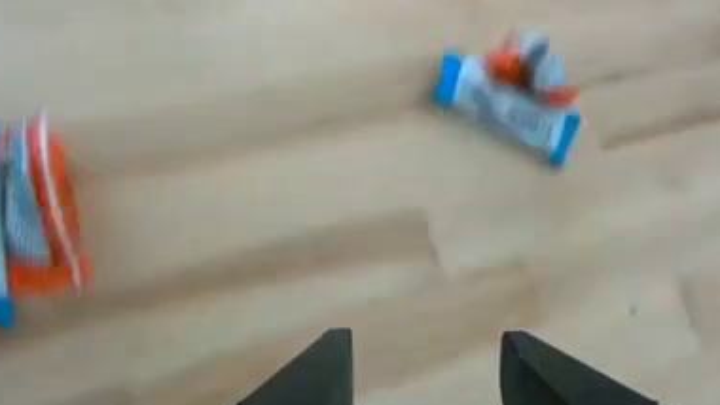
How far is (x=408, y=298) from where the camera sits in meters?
0.319

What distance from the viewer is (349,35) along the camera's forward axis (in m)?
0.361

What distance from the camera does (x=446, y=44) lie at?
0.375 meters

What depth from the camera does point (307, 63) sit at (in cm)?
34.9

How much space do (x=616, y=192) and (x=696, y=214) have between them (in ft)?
0.190

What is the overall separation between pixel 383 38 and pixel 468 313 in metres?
0.166

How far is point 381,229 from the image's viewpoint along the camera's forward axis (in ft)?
1.073

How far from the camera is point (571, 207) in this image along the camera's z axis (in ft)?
1.183

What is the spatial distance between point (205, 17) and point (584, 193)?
239 mm

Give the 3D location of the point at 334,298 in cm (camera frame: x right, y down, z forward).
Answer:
(-1.3, 4.9, 30.9)

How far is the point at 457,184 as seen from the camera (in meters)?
0.347

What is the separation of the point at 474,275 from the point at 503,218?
3.9 centimetres

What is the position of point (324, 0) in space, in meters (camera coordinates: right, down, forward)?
(-0.020, -0.116, 0.365)

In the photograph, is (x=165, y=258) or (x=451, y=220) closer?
(x=165, y=258)

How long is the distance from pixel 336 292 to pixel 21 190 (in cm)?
15.0

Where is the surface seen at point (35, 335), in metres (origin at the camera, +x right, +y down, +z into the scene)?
(-0.145, 0.060, 0.272)

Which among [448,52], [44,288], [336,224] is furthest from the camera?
[448,52]

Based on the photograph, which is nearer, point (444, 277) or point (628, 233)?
point (444, 277)

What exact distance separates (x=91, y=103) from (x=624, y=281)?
307 mm

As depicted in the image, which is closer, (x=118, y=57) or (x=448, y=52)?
(x=118, y=57)

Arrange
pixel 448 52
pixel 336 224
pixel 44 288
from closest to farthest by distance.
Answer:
pixel 44 288 < pixel 336 224 < pixel 448 52

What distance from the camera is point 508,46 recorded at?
359mm

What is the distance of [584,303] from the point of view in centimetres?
34.2
